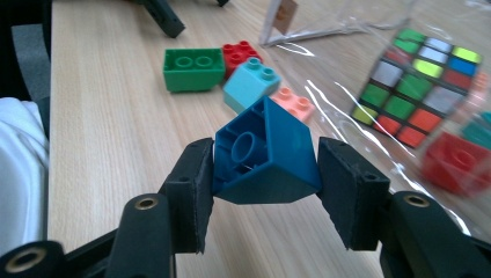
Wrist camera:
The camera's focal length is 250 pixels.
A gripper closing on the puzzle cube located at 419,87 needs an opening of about 0.05 metres.
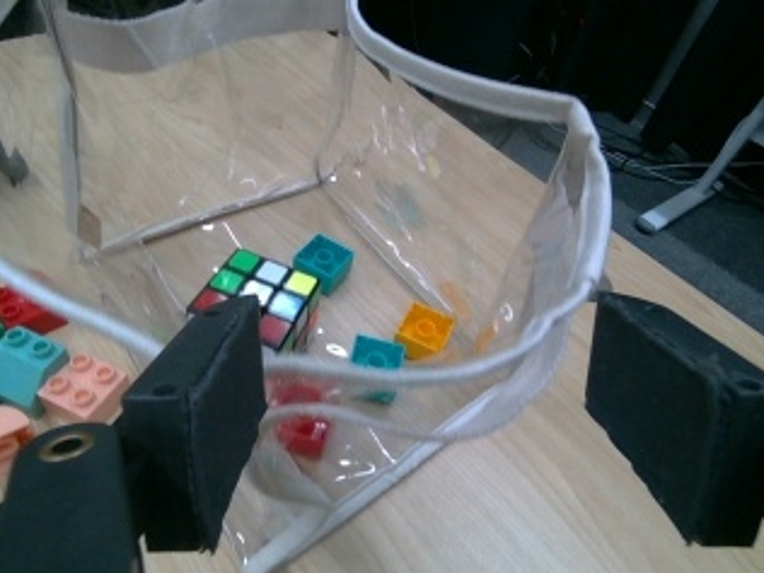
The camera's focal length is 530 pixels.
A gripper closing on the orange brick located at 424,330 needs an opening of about 0.03 metres.
